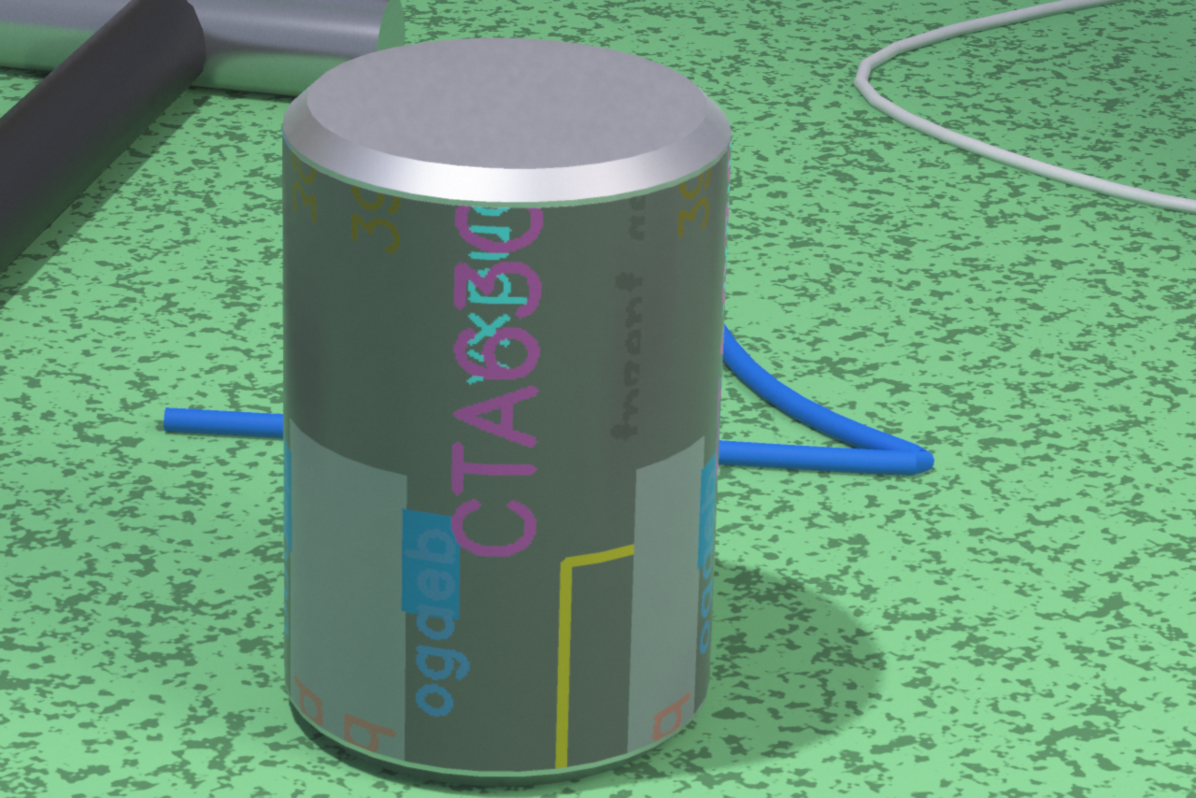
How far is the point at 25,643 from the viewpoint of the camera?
74.5cm

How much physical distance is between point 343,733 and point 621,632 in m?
0.051

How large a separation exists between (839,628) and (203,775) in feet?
0.414

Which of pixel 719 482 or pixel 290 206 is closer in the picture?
pixel 290 206

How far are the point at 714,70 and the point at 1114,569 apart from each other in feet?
0.970

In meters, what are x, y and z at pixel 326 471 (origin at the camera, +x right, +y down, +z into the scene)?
(-0.045, 0.012, 0.687)

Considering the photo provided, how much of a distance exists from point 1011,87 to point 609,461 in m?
0.389

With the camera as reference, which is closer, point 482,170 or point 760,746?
point 482,170

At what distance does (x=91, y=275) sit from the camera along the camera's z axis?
909 millimetres

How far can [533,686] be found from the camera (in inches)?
27.11

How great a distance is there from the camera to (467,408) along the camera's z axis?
0.669 metres

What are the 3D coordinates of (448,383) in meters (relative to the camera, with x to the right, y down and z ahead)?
(-0.024, -0.002, 0.668)

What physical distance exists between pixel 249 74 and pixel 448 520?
35.4cm

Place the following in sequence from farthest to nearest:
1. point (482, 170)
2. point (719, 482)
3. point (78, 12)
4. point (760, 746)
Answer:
point (78, 12) → point (719, 482) → point (760, 746) → point (482, 170)

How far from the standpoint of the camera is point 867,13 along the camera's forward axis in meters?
1.095

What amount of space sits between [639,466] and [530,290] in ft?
0.128

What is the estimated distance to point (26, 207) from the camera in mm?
899

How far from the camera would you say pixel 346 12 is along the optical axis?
39.58 inches

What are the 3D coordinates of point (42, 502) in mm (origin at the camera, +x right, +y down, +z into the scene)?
(-106, 20, 800)

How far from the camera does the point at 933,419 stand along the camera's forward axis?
2.783 ft

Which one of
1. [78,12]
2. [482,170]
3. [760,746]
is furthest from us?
[78,12]

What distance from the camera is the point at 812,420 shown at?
83.9cm

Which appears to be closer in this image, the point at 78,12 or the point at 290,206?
the point at 290,206
